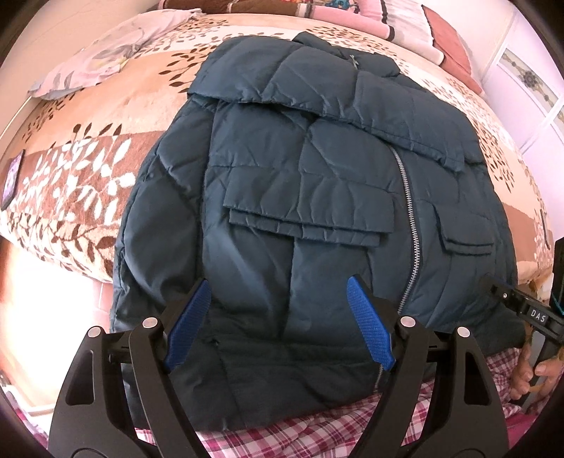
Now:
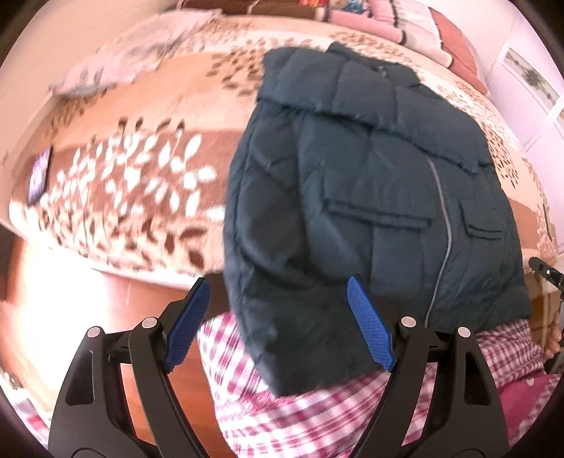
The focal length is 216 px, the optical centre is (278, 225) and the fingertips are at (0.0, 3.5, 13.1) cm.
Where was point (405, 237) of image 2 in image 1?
[343, 256]
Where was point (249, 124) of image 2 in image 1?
[172, 122]
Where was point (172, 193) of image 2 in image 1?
[98, 199]
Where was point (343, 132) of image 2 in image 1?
[274, 124]
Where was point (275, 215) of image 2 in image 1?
[162, 228]
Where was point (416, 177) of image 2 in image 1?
[370, 175]
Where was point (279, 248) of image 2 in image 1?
[156, 268]
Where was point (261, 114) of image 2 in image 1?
[185, 110]
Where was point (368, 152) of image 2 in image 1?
[302, 146]
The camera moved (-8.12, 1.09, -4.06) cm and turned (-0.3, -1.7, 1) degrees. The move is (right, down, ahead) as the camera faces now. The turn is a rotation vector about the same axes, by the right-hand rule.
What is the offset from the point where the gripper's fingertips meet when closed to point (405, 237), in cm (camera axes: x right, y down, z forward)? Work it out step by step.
Match in image 1: (343, 256)
Lens distortion: too large to triangulate
Depth ~ 20.3 cm
Right of the camera ~ 13.7 cm
Down from the camera ~ 1.2 cm
From the fingertips = (right, down, depth) - fingertips = (13.7, 1.2, 20.3) - (0.0, 3.5, 13.1) = (13.7, -2.3, 7.2) cm
Between the fingers? no
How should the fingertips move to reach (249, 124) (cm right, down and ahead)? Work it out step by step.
Match in image 1: (172, 122)
Lens distortion: too large to triangulate
Depth ~ 25.0 cm
Right of the camera ~ -3.7 cm
Down from the camera ~ -12.9 cm
From the fingertips = (right, down, depth) - fingertips = (-3.7, -12.9, 25.0) - (0.0, 3.5, 13.1) = (-3.7, -16.4, 11.9) cm
Between the fingers? no
